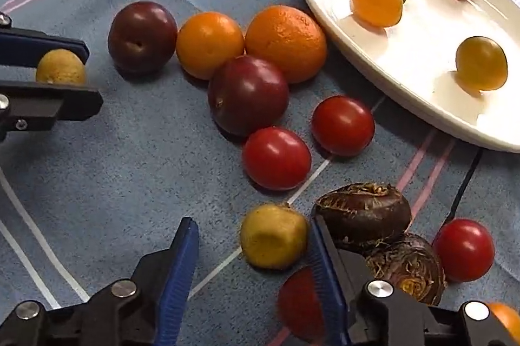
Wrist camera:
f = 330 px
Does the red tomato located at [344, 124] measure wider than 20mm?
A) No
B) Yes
B) Yes

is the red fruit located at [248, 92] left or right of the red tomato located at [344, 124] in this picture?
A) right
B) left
B) left

